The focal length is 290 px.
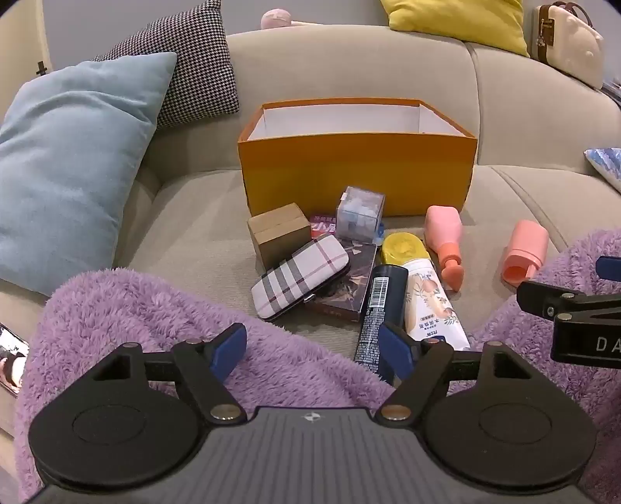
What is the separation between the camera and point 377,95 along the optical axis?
19.51 inches

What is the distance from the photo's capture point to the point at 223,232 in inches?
15.00

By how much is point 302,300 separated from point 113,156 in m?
0.336

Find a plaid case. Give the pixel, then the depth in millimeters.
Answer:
(298, 277), 273 millimeters

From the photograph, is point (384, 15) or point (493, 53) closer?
point (493, 53)

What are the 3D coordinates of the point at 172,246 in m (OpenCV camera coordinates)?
(-0.196, -0.015, 0.370)

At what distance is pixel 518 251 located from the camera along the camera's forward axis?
0.867 ft

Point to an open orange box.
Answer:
(356,179)

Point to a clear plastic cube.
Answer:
(359, 214)

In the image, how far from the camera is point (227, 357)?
105mm

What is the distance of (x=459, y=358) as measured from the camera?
8.7cm

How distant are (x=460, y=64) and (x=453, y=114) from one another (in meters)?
0.128

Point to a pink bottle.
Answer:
(447, 240)

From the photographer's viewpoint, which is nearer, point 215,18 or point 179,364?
point 179,364

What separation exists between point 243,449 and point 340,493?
0.021 metres

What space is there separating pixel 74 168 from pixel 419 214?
477 millimetres

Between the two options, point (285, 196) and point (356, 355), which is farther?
point (285, 196)

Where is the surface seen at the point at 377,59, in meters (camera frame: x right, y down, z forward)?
(0.128, -0.393, 0.468)

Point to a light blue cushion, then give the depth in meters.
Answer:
(73, 163), 0.279 meters

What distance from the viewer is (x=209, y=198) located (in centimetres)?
44.6

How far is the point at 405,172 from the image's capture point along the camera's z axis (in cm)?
31.6

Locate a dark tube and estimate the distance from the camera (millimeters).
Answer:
(378, 310), 247 millimeters

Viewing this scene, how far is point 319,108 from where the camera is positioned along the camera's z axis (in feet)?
1.495
